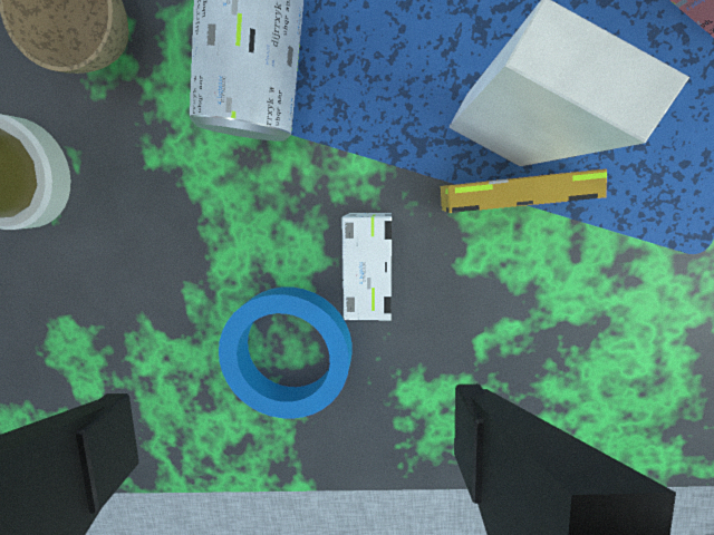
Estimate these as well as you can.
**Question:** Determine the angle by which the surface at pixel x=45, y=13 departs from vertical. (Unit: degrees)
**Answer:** Roughly 28°

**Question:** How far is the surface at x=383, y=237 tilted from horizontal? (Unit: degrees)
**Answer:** Roughly 0°

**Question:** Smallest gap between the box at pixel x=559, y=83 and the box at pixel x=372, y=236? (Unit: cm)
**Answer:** Roughly 7.4 cm

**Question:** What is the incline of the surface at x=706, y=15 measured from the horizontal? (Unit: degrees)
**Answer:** Roughly 90°

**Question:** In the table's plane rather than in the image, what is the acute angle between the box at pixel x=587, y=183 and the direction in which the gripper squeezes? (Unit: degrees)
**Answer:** Roughly 4°

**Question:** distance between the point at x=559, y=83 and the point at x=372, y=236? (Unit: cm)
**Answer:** Roughly 13.7 cm

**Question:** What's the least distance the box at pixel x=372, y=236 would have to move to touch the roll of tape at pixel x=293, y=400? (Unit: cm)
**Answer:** Roughly 1.5 cm

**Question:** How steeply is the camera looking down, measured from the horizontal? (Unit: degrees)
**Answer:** Roughly 77°

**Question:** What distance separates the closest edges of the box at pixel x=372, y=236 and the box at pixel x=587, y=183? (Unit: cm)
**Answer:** Roughly 3.8 cm

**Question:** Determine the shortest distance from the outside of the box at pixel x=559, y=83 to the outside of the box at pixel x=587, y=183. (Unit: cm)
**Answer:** Roughly 0.8 cm

